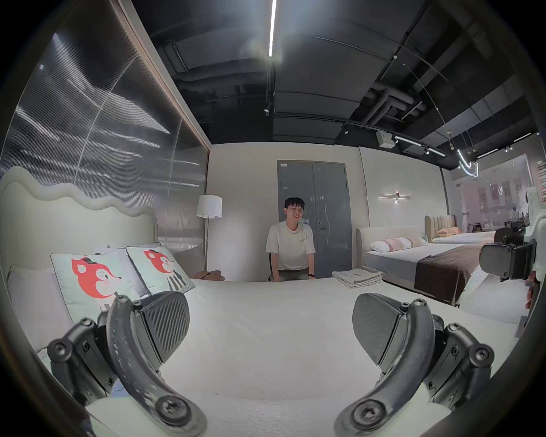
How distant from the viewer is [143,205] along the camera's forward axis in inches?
47.25

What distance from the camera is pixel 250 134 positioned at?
3043 mm

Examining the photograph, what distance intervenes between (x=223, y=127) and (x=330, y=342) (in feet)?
12.408

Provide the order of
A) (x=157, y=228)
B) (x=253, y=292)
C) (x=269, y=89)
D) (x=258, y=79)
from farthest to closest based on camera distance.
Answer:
1. (x=258, y=79)
2. (x=269, y=89)
3. (x=157, y=228)
4. (x=253, y=292)

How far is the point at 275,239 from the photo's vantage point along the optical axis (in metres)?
1.479

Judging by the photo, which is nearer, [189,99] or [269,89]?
[269,89]

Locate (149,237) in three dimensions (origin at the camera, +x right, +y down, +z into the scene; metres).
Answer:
(-1.116, 0.172, 1.175)

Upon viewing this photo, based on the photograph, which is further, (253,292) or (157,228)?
(157,228)

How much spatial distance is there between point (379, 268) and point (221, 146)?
12.005ft

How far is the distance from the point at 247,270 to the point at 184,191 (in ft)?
5.433

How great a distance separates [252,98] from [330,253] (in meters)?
3.515

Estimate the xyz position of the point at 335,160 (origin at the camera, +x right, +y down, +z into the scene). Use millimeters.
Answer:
(1294, -1192, 3076)

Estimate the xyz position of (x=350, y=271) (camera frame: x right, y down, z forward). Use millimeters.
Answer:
(660, 462, 1240)

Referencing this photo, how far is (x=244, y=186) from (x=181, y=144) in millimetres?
1360

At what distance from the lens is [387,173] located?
3.086 metres

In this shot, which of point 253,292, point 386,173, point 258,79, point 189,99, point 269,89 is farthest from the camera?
point 386,173

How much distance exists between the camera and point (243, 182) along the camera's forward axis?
2915mm

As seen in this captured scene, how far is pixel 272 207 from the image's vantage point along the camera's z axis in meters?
2.888

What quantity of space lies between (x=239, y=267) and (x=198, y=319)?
7.050ft

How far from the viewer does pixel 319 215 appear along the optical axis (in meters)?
2.932

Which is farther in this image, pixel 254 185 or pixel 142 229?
pixel 254 185

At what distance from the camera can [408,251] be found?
1.986m

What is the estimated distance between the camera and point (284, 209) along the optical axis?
1559 mm
